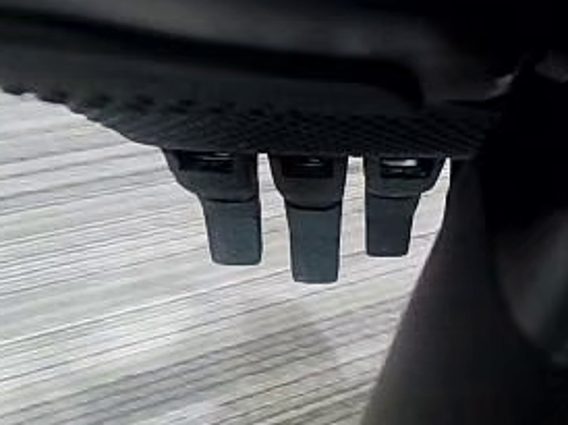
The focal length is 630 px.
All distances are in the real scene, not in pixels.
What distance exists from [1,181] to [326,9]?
18.22 inches

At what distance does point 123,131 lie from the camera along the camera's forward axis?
0.279 ft

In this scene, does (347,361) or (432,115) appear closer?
(432,115)

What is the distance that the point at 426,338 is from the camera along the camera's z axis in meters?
0.068

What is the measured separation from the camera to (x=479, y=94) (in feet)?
0.201

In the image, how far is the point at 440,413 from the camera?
6.5 cm

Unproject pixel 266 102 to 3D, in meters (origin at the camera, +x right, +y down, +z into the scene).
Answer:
(-0.002, -0.011, 0.069)

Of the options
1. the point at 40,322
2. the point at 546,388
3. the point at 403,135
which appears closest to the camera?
the point at 546,388

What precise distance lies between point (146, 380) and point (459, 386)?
1.353 ft

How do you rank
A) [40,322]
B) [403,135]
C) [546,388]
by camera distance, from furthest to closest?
[40,322]
[403,135]
[546,388]

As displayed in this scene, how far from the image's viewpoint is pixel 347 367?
0.458 metres

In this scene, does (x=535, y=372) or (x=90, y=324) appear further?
(x=90, y=324)

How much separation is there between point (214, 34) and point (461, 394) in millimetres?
42

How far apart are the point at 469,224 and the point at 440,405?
2.0 cm

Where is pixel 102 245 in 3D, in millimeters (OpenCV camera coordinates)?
(-125, 25, 469)

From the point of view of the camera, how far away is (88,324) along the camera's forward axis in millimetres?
454

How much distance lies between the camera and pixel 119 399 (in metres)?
0.443

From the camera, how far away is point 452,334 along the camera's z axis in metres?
0.064

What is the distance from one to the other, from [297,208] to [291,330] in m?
0.315

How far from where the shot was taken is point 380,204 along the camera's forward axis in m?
0.146

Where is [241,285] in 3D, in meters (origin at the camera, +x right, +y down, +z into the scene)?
(-0.030, 0.054, 0.470)

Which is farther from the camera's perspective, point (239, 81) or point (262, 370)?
point (262, 370)

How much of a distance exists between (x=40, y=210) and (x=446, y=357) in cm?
44.8
